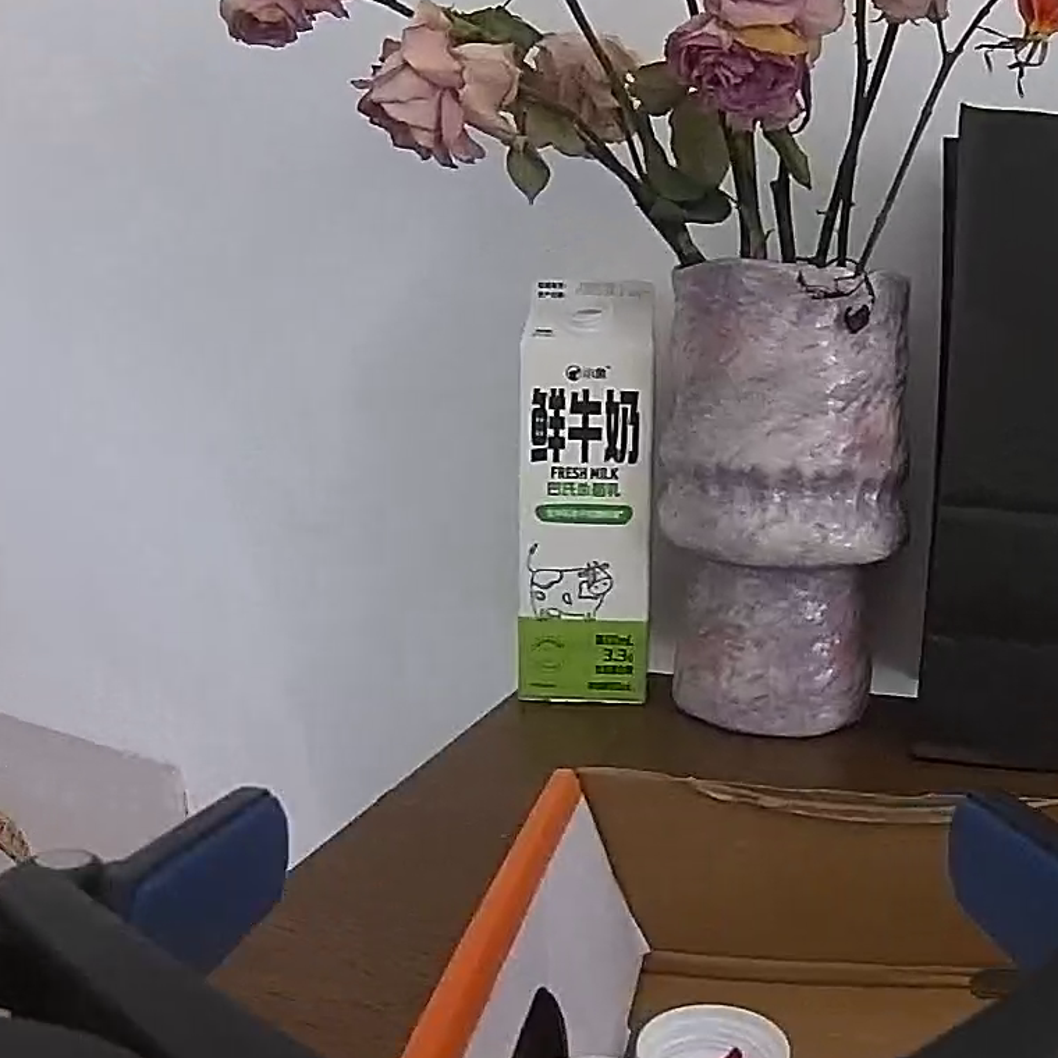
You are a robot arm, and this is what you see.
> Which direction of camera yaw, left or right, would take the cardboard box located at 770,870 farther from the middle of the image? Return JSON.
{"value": "left"}
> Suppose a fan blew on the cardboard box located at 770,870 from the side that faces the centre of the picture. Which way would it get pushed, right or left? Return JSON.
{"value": "right"}
